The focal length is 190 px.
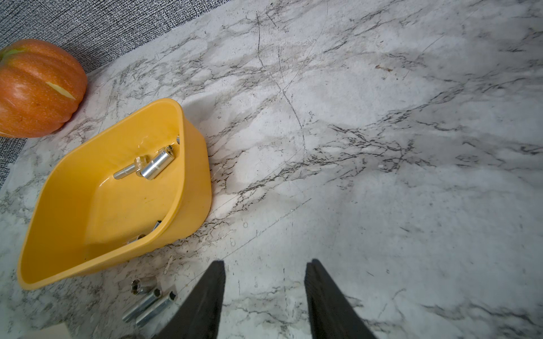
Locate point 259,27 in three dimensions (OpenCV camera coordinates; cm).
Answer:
(-1.0, -22.6, 33.4)

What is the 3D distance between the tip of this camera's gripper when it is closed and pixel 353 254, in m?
0.106

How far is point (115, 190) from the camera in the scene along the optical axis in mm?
305

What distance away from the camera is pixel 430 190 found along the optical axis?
16.3 centimetres

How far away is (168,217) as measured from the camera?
0.166m

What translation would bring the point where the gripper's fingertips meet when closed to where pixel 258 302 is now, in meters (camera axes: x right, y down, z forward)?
(-0.006, 0.069, 0.082)

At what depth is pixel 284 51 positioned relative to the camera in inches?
11.39

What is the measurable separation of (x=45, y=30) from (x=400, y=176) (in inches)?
32.24

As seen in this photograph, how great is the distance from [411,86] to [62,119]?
68.3cm

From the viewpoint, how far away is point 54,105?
1.383 ft

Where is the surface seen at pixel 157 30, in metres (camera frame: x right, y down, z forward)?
(-0.267, -0.313, 0.473)

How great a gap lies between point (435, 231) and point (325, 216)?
0.277 feet

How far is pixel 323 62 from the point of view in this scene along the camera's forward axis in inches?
10.07

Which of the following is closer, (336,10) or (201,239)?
(201,239)

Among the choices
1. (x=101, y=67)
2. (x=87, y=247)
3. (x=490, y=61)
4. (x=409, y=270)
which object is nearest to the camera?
(x=409, y=270)

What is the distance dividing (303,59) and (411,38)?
0.416 ft

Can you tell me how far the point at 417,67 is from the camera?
207 millimetres

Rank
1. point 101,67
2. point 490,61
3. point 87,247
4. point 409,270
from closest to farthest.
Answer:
point 409,270 < point 490,61 < point 87,247 < point 101,67

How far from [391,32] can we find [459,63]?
0.083 meters

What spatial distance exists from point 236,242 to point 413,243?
160 millimetres

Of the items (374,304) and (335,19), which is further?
(335,19)

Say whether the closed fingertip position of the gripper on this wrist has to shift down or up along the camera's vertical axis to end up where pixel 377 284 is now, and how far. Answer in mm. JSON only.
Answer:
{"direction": "down", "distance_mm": 38}

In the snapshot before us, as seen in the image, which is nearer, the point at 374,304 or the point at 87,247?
the point at 374,304

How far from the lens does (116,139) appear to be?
268mm

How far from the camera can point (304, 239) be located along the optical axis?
0.600 ft

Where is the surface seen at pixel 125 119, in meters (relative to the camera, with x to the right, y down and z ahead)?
(-0.184, -0.057, 0.250)

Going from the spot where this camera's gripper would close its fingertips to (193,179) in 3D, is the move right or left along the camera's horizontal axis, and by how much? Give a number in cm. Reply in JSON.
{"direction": "left", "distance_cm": 7.3}
